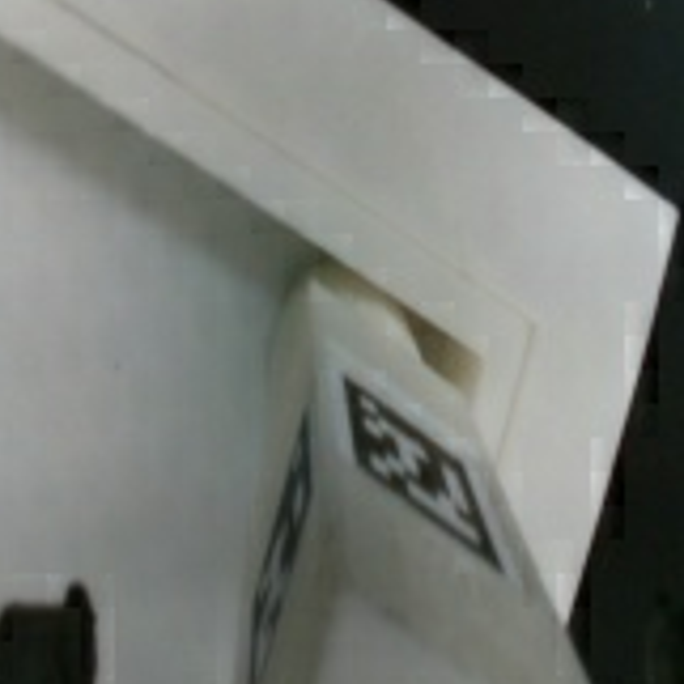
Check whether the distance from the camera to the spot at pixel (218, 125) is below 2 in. Nope
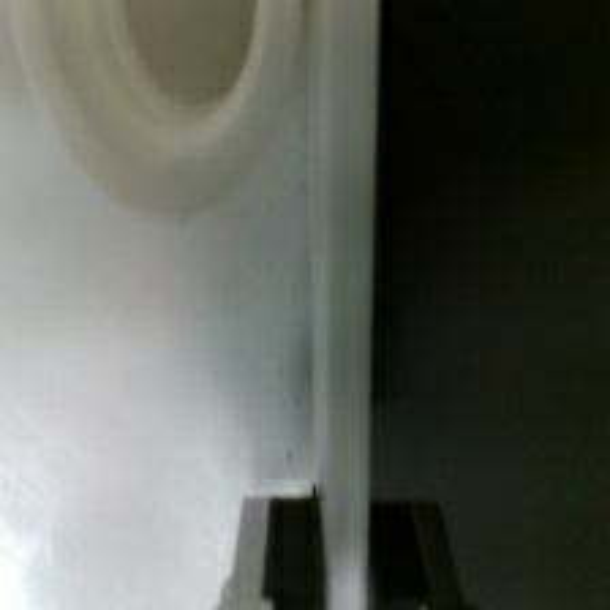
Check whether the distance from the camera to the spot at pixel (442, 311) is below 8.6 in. Yep
